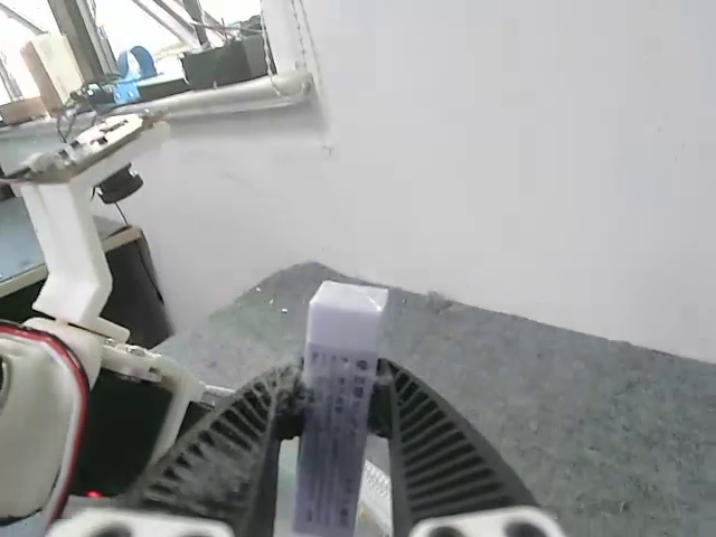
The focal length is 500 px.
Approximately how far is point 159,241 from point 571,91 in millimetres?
862

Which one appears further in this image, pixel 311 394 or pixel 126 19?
pixel 126 19

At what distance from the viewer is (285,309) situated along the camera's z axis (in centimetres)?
61.5

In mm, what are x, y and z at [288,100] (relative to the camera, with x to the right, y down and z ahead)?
(-91, -191, 571)

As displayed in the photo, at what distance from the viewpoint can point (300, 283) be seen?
2.175ft

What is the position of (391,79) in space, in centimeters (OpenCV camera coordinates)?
(2.2, -18.6, 49.8)

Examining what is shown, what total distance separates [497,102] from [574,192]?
0.103 metres

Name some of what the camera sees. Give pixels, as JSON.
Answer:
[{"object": "window ledge", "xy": [203, 95]}, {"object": "white arm bracket", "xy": [67, 239]}]

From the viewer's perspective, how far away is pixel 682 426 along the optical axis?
365 millimetres

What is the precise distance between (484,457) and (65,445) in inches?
4.16

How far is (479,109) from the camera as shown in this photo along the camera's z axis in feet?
1.487

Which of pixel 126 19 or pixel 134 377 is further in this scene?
pixel 126 19

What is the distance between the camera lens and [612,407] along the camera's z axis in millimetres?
393

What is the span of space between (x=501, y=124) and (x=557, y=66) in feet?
0.217

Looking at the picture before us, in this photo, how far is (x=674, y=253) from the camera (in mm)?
403

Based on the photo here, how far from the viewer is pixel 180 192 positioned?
0.871m

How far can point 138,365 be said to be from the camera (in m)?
0.141

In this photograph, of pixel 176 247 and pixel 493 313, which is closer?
pixel 493 313
